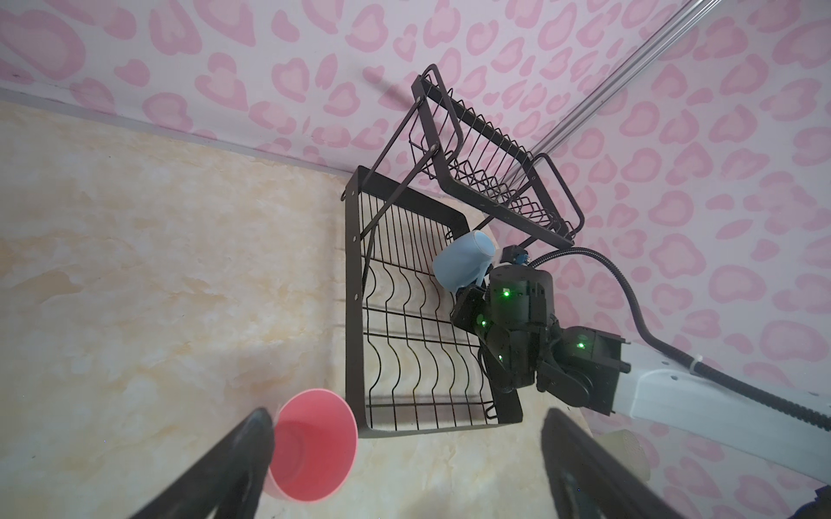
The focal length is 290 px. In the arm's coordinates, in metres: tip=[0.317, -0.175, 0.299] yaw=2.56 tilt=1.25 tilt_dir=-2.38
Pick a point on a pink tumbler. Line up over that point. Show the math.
Pink tumbler: pixel (311, 445)
Going straight down, the gripper lands at: (232, 489)
Offset right in the image ≈ 0.061 m
Offset up in the image ≈ 0.036 m
Image right, in the arm's axes = (cos(yaw), sin(yaw)) = (cos(2.56), sin(2.56)) = (-0.836, 0.549)
Image up, in the arm's axes = (-sin(yaw), cos(yaw)) = (-0.549, -0.836)
Move = offset right · image right + offset up · image up = 0.061 · (-0.836, 0.549) + 0.036 · (-0.549, -0.836) = (-0.071, 0.003) m
New position = tip + move = (0.317, -0.175) + (-0.071, 0.003) = (0.246, -0.172) m
Distance to move = √((-0.071)² + 0.003²) = 0.071 m
Already lined up (within 0.02 m)? 0.071 ≥ 0.02, so no
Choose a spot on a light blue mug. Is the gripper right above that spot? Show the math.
Light blue mug: pixel (462, 260)
Going straight down, the gripper lands at: (232, 489)
Offset right in the image ≈ 0.254 m
Offset up in the image ≈ 0.319 m
Image right, in the arm's axes = (cos(yaw), sin(yaw)) = (cos(2.56), sin(2.56)) = (-0.836, 0.549)
Image up, in the arm's axes = (-sin(yaw), cos(yaw)) = (-0.549, -0.836)
Move = offset right · image right + offset up · image up = 0.254 · (-0.836, 0.549) + 0.319 · (-0.549, -0.836) = (-0.387, -0.127) m
New position = tip + move = (0.317, -0.175) + (-0.387, -0.127) = (-0.070, -0.302) m
Distance to move = √((-0.387)² + (-0.127)²) = 0.407 m
Lined up (within 0.02 m)? 0.407 ≥ 0.02, so no
